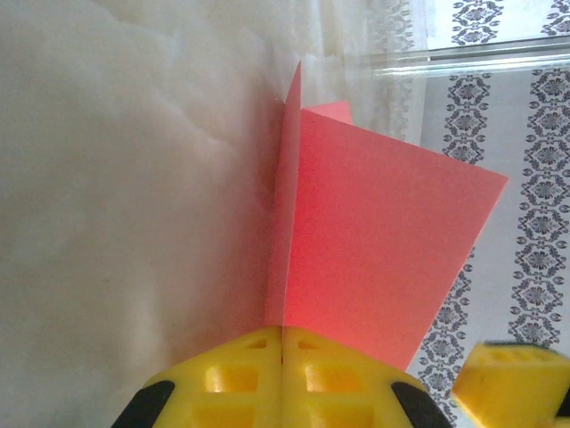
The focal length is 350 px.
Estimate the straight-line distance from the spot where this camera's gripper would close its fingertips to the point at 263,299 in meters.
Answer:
0.032

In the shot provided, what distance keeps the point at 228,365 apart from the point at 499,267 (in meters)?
0.665

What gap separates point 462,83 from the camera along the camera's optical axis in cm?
66.5

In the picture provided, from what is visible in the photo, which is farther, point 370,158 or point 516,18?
point 516,18

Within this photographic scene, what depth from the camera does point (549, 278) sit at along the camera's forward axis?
1.881ft

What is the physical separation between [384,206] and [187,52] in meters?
0.070

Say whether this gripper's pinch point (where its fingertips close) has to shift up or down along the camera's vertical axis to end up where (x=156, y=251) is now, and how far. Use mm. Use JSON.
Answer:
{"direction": "up", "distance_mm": 27}

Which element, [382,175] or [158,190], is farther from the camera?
[382,175]

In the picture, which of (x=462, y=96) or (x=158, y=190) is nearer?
(x=158, y=190)

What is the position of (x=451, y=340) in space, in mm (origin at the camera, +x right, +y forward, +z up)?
(309, 621, -220)

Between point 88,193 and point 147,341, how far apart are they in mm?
36

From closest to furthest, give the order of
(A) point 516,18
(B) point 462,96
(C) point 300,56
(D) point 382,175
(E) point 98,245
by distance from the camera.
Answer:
(E) point 98,245, (D) point 382,175, (C) point 300,56, (A) point 516,18, (B) point 462,96

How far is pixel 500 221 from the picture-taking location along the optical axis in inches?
24.08

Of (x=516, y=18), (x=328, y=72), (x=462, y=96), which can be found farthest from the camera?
(x=462, y=96)

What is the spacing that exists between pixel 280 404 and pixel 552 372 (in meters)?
0.171

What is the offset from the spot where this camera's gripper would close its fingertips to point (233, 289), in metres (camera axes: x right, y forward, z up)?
(-0.015, 0.013, 0.012)

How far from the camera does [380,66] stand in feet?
0.870

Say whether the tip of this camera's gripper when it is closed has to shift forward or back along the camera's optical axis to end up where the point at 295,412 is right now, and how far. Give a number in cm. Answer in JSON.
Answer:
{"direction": "back", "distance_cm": 3.8}

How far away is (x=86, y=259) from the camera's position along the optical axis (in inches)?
2.44

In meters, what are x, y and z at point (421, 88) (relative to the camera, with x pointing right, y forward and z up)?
(0.226, 0.552, 0.203)

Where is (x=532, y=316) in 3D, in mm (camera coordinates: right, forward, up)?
(422, 577, -165)

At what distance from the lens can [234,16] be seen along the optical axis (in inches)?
3.71

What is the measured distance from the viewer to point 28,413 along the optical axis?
0.055 meters

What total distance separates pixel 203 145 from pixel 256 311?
0.061 metres

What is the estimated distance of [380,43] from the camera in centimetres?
25.7

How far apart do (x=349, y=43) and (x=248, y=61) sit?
110 millimetres

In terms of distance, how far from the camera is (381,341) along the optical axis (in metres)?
0.119
